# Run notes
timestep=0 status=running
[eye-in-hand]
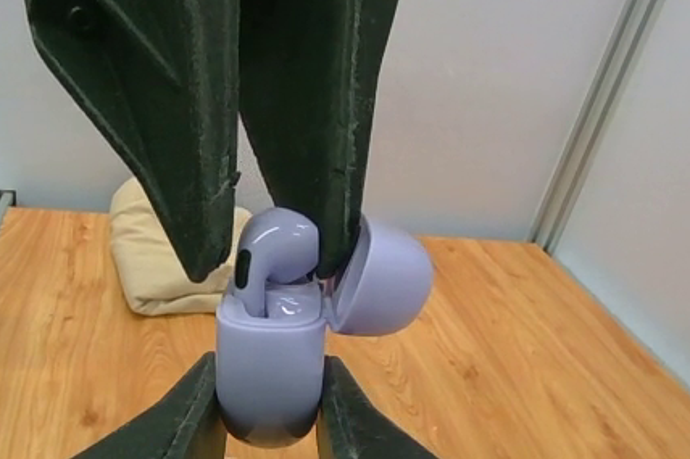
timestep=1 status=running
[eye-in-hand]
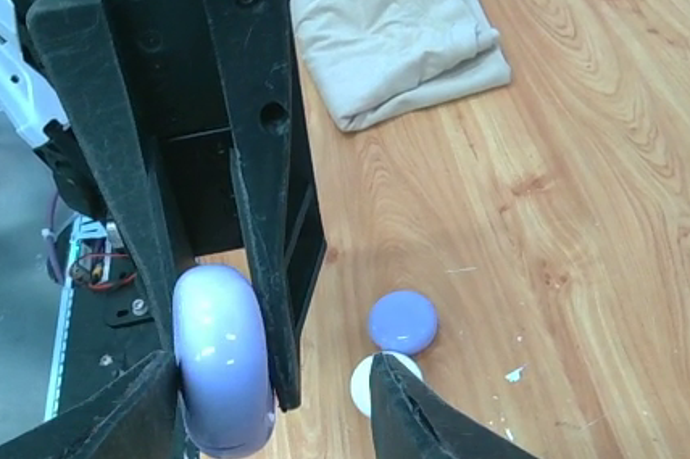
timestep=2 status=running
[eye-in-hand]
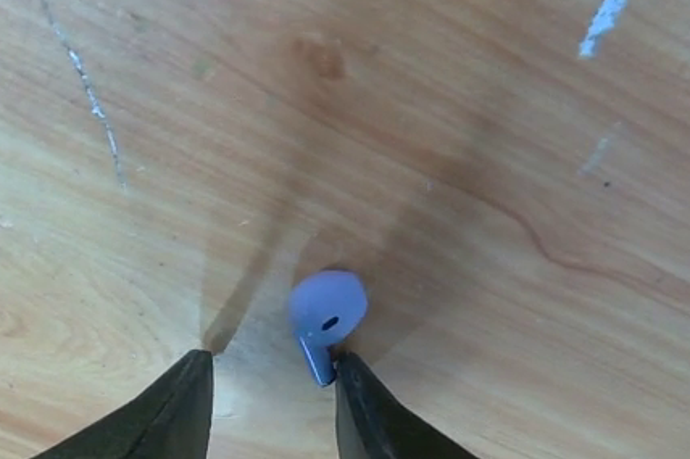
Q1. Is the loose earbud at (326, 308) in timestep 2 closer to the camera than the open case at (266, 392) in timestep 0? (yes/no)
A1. no

